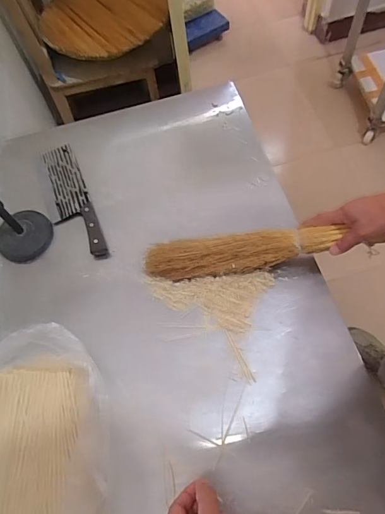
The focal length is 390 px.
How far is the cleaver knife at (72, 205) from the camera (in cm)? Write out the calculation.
Edge pixels: (58, 146), (97, 259)
Actual span across the line of sight ≈ 25.2 cm
Apparent span = √((97 − 58)² + (259 − 146)²) = 120 px
Distance = focal length × actual span ÷ apparent span = 390 × 25.2 ÷ 120 = 81.9 cm
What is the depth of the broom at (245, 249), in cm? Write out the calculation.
Edge pixels: (144, 261), (340, 239)
Actual span across the line of sight ≈ 35.3 cm
Apparent span = √((340 − 144)² + (261 − 239)²) = 197 px
Distance = focal length × actual span ÷ apparent span = 390 × 35.3 ÷ 197 = 69.9 cm
